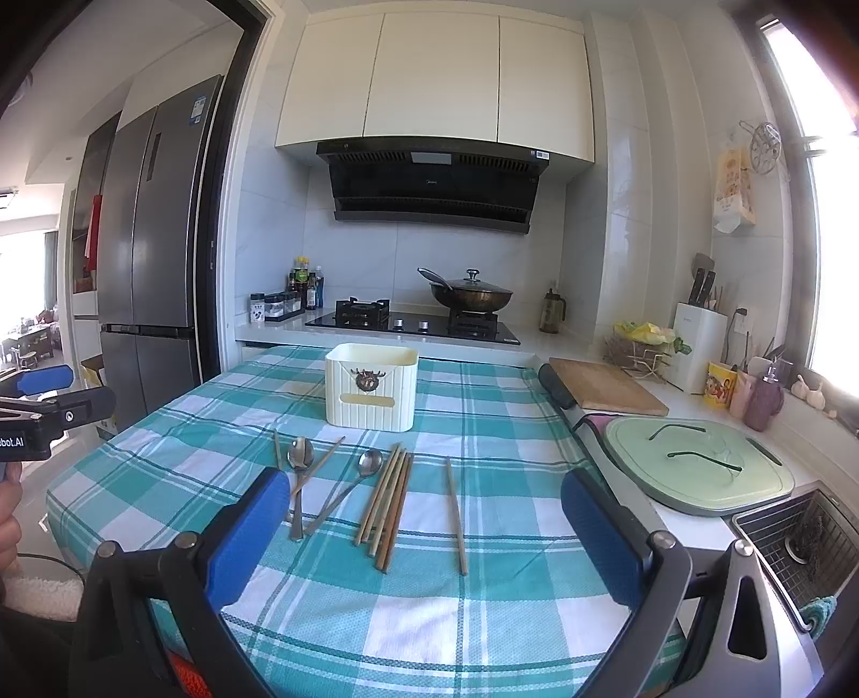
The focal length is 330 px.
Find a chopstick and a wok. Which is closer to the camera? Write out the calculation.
Chopstick: at (460, 541), depth ≈ 33.7 cm
Wok: at (470, 294), depth ≈ 111.4 cm
Compare the depths: 33.7 < 111.4
Answer: chopstick
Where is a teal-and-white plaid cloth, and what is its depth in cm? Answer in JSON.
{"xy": [329, 626], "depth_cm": 21.5}
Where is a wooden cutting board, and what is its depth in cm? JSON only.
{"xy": [597, 386], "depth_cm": 65.8}
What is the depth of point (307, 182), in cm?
137.4
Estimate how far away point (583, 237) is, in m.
1.122
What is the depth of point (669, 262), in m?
0.797
